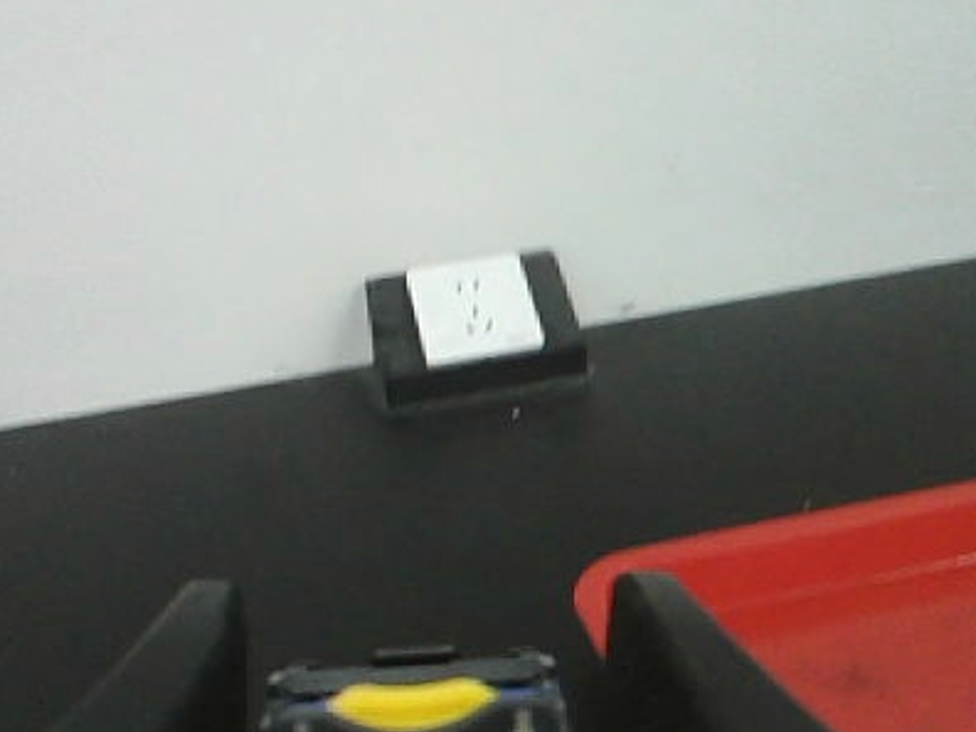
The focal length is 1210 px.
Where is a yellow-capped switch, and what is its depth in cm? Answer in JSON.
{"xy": [442, 703], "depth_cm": 10.7}
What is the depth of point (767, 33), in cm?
90.3
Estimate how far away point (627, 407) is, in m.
0.825
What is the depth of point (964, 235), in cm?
99.5
